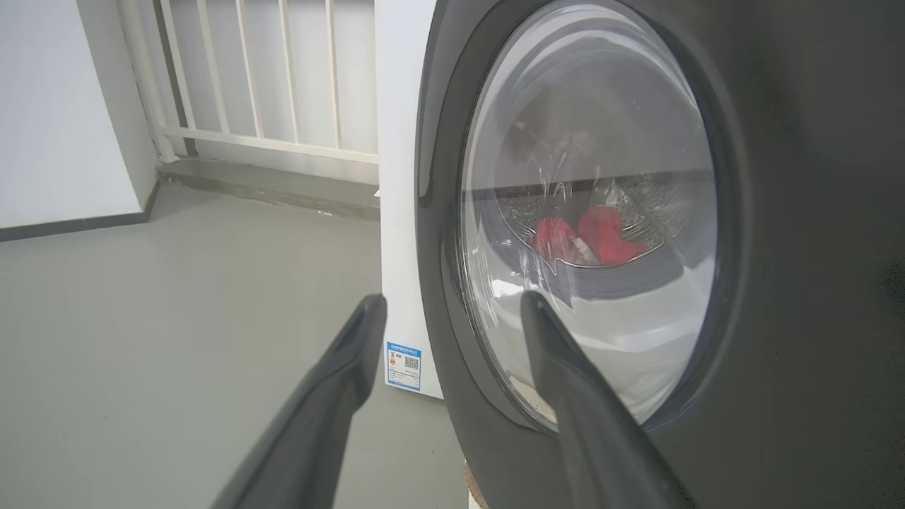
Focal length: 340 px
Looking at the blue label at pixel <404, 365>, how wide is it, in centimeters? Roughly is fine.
7 centimeters.
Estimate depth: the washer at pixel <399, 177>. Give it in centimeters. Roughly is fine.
48 centimeters.
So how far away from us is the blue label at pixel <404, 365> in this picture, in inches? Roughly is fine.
26 inches.
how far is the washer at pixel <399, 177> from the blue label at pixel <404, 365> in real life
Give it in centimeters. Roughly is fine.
36 centimeters.
